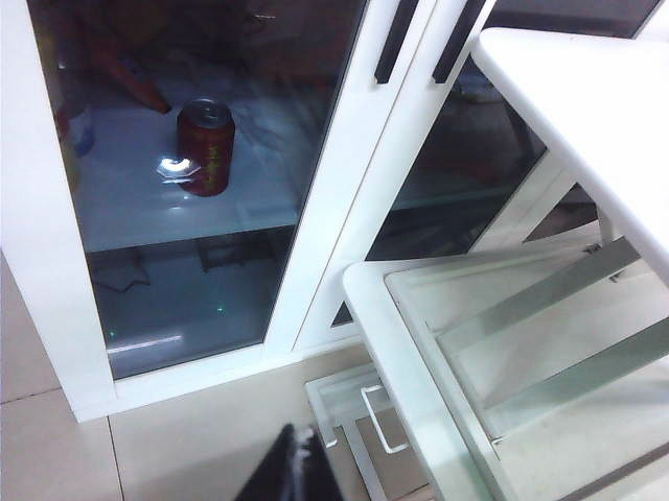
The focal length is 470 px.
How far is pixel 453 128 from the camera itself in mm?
580

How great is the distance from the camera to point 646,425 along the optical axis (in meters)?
0.646

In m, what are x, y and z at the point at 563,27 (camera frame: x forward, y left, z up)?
(0.523, -0.242, 0.247)

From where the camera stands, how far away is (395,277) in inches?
29.31

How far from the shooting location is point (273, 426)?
3.151 feet

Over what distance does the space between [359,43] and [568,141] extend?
20.6 centimetres

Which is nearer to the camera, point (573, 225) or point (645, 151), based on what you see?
point (645, 151)

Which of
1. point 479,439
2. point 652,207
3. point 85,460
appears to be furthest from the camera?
point 85,460

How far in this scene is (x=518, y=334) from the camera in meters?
0.696

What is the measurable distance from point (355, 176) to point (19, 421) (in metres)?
0.754

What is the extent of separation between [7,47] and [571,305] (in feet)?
2.416

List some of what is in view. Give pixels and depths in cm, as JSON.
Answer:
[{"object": "can", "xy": [206, 147], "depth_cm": 56.5}]

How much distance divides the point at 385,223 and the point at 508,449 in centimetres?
34.4

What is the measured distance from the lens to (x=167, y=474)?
34.18 inches

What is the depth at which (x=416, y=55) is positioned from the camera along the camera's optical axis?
0.478 m

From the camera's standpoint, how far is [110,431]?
88.4 centimetres

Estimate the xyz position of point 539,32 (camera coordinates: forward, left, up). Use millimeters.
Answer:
(491, -202, 226)

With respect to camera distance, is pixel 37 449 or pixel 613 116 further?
pixel 37 449
